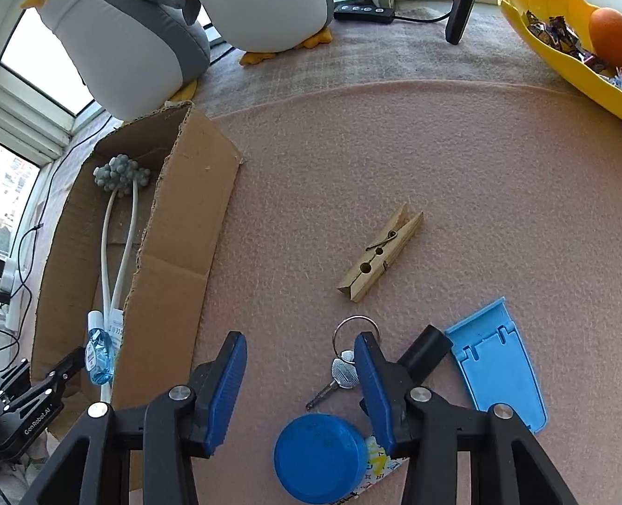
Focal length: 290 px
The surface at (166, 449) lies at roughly 50 millimetres from the camera.
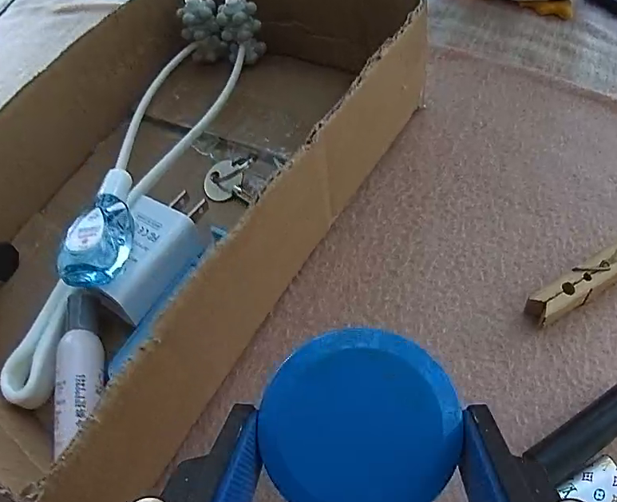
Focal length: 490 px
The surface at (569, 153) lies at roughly 226 millimetres from the camera.
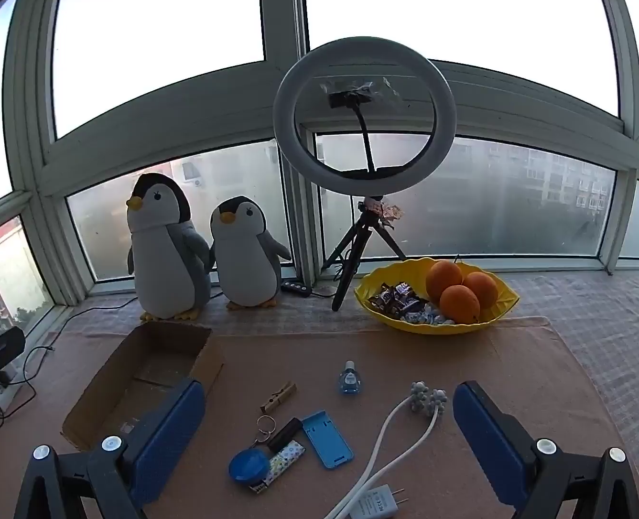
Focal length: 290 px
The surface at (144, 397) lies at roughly 367 millimetres from the camera.
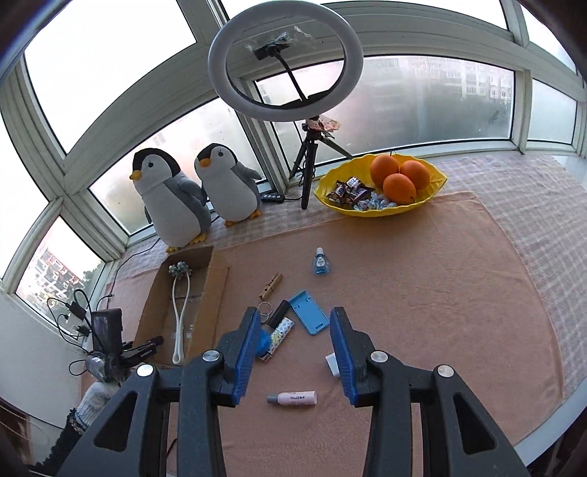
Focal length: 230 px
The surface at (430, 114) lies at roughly 468 millimetres from the camera.
